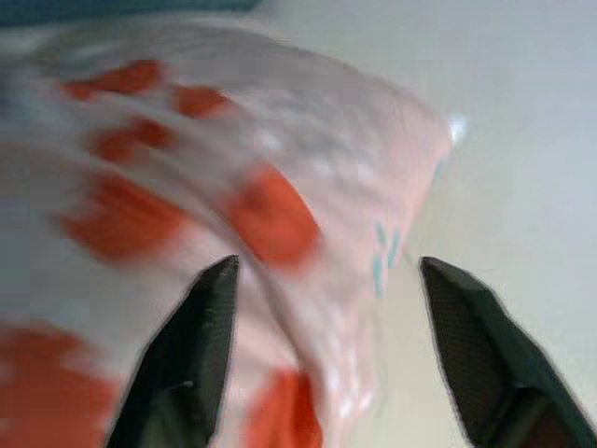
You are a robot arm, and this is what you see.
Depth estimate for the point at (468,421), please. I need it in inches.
3.4 inches
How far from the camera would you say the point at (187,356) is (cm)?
7.2 centimetres
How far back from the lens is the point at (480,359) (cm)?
7.9 centimetres
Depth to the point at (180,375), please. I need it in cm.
6.9 centimetres
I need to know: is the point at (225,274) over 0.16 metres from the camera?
no
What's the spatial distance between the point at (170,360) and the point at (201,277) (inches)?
1.1 inches
